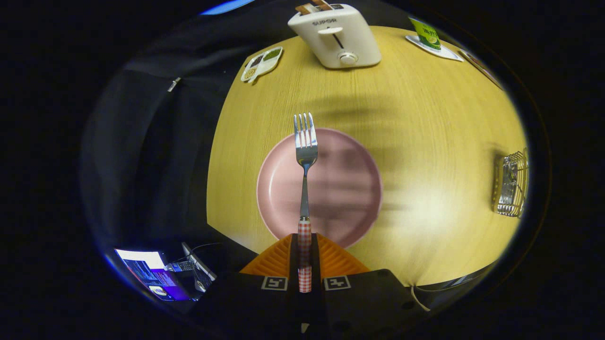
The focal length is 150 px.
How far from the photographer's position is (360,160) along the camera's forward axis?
0.201m

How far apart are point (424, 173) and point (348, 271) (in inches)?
6.75

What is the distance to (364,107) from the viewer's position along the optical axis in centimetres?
21.2

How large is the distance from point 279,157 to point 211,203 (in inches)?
12.33

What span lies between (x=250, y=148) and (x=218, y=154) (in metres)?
0.153

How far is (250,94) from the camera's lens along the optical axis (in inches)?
14.34

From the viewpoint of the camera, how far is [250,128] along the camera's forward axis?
1.123ft

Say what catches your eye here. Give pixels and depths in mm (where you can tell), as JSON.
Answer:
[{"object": "steel fork", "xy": [305, 156]}, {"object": "white tray", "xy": [449, 54]}, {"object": "wire cutlery holder", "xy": [512, 183]}, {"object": "laptop", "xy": [151, 273]}, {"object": "white toaster", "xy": [338, 36]}, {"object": "pink plate", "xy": [350, 189], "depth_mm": 207}]

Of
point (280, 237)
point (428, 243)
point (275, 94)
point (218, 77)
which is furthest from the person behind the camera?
point (218, 77)

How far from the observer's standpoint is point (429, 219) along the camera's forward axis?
14.9 cm

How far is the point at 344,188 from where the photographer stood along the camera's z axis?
21.1 cm

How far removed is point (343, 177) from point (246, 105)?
0.353 metres

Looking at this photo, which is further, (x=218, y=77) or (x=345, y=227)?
(x=218, y=77)

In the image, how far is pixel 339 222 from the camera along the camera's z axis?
208 mm

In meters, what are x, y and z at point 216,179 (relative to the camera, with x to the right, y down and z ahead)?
(-0.259, 0.010, 0.399)

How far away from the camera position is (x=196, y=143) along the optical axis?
2.185 ft

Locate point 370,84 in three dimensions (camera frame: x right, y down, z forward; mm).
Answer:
(113, -184, 206)
